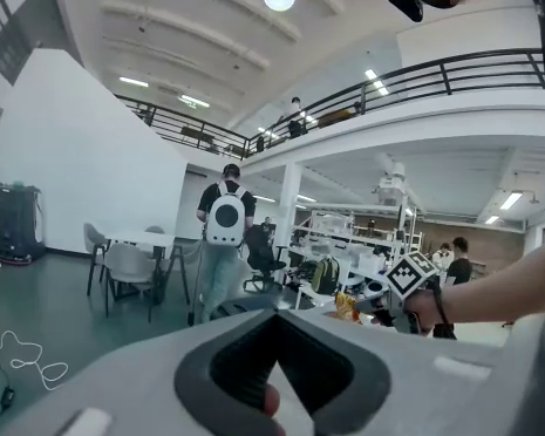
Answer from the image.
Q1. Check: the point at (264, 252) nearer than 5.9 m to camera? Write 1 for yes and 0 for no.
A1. 1

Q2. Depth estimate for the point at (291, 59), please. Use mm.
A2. The camera is 3678 mm from the point at (291, 59).

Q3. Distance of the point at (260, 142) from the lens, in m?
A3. I'd estimate 4.847 m.

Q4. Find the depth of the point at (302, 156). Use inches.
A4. Maybe 116.5 in.

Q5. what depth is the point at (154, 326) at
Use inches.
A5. The point at (154, 326) sits about 51.4 in away.

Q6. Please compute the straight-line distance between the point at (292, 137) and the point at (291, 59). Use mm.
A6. About 2307 mm, straight-line.

